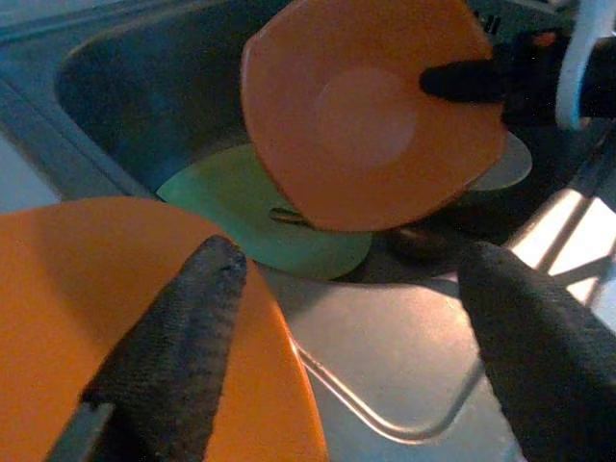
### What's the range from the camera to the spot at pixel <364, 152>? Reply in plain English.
That's 329 millimetres.

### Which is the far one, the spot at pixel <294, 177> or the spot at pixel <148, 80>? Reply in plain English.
That's the spot at pixel <148, 80>.

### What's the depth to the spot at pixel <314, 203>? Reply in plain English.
Its depth is about 307 millimetres.

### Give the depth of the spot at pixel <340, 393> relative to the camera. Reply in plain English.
The camera is 139 millimetres from the spot at pixel <340, 393>.

